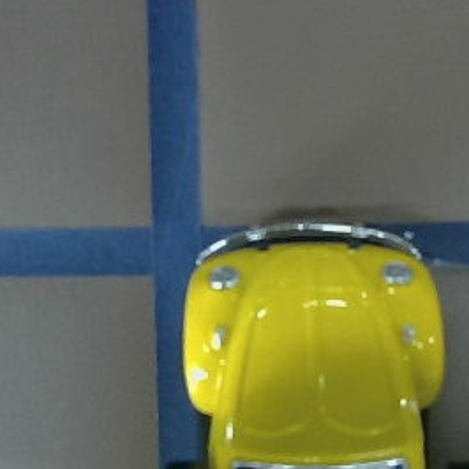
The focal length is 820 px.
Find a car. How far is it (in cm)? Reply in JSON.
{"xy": [314, 390], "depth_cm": 13.9}
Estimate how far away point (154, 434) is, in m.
0.17
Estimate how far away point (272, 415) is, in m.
0.14
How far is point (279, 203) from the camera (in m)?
0.17
